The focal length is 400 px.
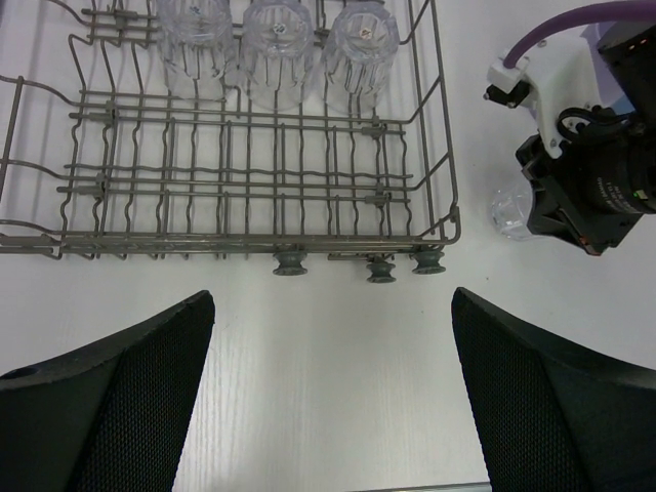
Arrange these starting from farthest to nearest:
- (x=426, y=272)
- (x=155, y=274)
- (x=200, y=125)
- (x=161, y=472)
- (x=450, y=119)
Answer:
1. (x=450, y=119)
2. (x=200, y=125)
3. (x=155, y=274)
4. (x=426, y=272)
5. (x=161, y=472)

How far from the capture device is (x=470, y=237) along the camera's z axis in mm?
456

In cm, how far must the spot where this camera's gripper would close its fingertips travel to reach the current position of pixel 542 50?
22.7

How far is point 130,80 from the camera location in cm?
43.5

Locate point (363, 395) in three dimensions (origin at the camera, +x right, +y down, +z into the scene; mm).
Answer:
(29, 146, 398)

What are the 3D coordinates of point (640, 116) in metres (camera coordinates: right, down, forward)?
(0.162, -0.069, 0.210)

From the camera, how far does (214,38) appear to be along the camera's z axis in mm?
366

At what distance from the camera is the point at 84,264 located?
385 mm

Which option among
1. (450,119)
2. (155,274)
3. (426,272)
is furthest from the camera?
(450,119)

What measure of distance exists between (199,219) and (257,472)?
0.815 feet

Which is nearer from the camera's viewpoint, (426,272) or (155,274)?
(426,272)

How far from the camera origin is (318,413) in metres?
0.387

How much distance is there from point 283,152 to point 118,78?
0.197 meters

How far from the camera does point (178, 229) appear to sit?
404 millimetres

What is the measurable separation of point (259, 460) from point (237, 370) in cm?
8.5

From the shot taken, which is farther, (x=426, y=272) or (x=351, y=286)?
(x=351, y=286)

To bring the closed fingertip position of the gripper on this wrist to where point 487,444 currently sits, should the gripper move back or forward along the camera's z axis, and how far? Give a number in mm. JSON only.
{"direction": "back", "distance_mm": 37}

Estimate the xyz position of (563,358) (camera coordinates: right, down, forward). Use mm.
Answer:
(47, 22, 81)

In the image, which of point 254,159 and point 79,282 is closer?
point 79,282

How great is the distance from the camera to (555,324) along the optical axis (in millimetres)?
447

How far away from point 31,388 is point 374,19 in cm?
41.9

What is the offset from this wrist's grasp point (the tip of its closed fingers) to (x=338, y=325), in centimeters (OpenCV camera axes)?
(0.7, 6.1, 26.1)

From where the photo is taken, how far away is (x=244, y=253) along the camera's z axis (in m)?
0.410

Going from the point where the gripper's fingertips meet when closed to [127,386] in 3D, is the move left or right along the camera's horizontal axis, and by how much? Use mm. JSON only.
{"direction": "left", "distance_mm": 45}

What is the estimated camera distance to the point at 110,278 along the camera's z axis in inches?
15.22

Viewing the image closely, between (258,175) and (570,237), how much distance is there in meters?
0.303

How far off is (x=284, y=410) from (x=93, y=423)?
32.8 centimetres
